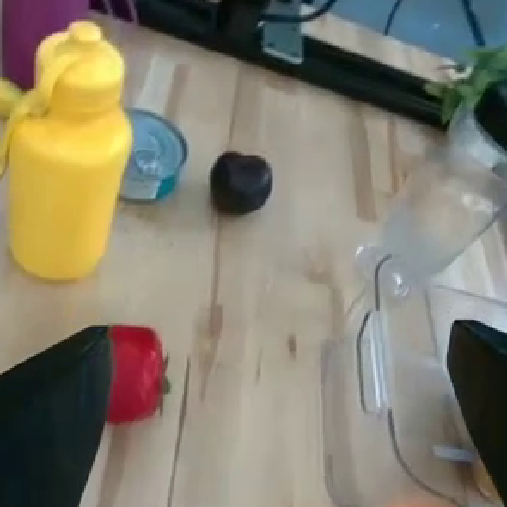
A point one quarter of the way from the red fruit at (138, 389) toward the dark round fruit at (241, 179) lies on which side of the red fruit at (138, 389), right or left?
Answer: Right.
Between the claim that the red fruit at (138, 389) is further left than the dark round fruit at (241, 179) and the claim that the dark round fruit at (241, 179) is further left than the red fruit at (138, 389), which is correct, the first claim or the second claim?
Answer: The first claim.
